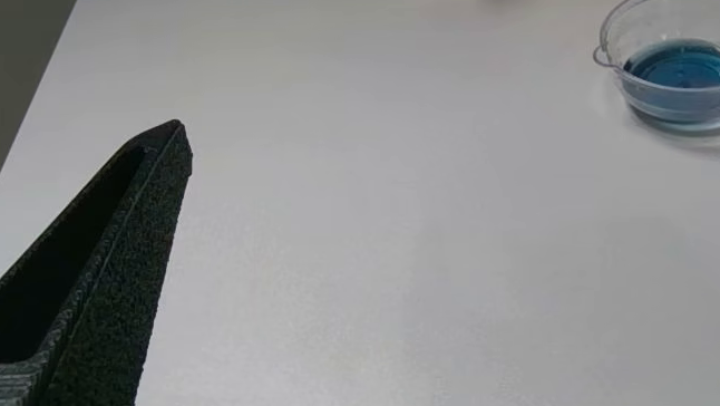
### Which one is deeper in the image, the spot at pixel (18, 0) or the spot at pixel (233, 105)? Tell me briefly.
Farther: the spot at pixel (18, 0)

### Please tell me the depth of the spot at pixel (412, 138) as seen from the camera. Measure in cm. Round it. Answer in a sentence.
I'd estimate 41 centimeters.

### Please compare the spot at pixel (369, 174) and the spot at pixel (687, 306) and say which is nearer to the camera. Answer in a sentence.
That's the spot at pixel (687, 306).

### How far back from the lens is the spot at pixel (216, 301), in cm? Round it. Tell me briefly.
Around 37 centimeters.

### Need depth of the spot at pixel (234, 268) from the camera. Measure in cm. Round it. Tell me briefly.
38 centimeters or so.

